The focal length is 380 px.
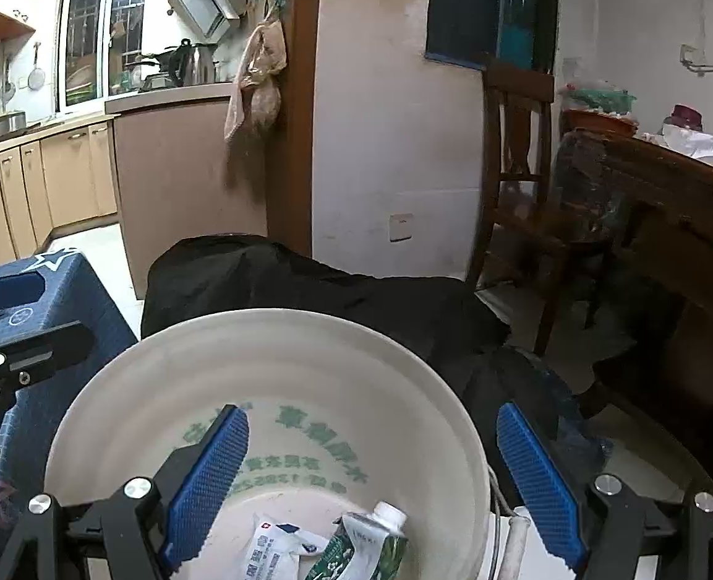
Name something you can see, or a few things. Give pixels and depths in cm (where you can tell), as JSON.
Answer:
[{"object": "white snack packet", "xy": [260, 573], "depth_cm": 24.6}, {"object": "white bucket", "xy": [136, 393], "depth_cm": 22.9}, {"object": "green milk carton", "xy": [352, 567]}]

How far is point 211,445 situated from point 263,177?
124.9 centimetres

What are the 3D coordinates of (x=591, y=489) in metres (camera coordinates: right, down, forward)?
(0.051, 0.043, 0.063)

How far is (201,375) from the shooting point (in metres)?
0.273

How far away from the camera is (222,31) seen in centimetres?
158.1

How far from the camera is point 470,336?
1.001 metres

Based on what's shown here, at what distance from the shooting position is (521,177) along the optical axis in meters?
1.273

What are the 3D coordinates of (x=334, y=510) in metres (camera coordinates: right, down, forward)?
(-0.025, 0.227, 0.344)

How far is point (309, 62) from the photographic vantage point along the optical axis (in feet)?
2.808

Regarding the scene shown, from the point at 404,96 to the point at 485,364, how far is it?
79.2 centimetres

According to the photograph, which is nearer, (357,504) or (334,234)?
(357,504)

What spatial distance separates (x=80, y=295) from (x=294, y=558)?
0.484 m

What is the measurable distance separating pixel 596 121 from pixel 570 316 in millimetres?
788

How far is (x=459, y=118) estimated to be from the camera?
1.144 metres

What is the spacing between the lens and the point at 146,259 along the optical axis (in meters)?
1.150

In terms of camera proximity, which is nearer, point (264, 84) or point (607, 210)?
point (264, 84)

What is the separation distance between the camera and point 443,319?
102.0 centimetres

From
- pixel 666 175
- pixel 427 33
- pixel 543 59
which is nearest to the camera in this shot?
pixel 666 175
